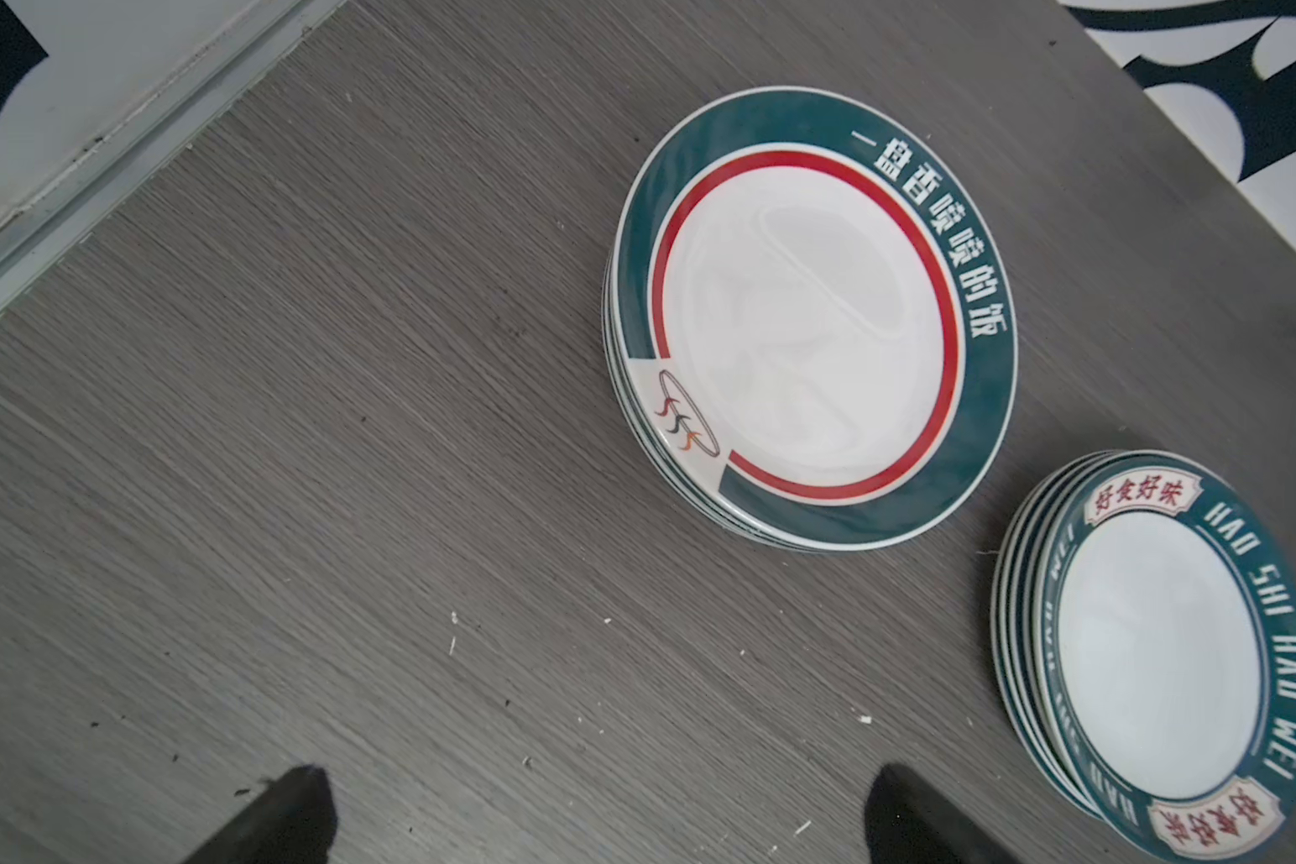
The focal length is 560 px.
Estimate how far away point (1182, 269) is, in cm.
37.3
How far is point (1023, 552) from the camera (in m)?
0.28
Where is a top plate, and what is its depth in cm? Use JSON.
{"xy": [815, 318], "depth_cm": 27.3}
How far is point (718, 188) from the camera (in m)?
0.26
